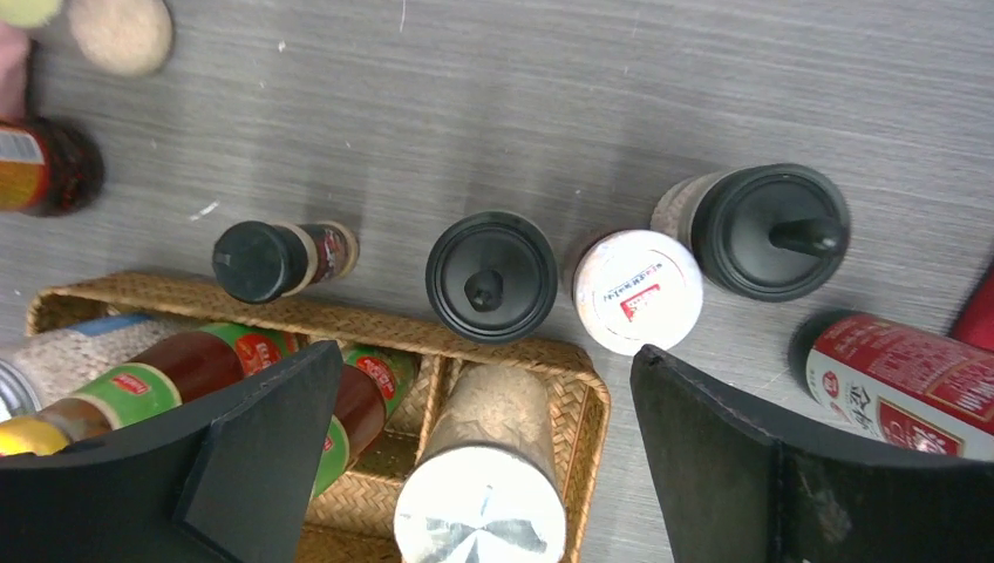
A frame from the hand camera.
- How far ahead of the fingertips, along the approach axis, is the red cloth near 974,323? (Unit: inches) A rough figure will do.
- ~4 inches
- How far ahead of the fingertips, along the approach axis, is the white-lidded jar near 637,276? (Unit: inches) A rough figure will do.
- ~3 inches
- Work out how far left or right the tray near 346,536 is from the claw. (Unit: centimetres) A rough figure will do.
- left 10 centimetres
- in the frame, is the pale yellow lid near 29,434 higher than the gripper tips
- no
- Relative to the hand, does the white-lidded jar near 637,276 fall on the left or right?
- right
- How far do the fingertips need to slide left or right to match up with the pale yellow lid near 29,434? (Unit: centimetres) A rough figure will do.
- left 16 centimetres
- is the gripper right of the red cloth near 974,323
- no
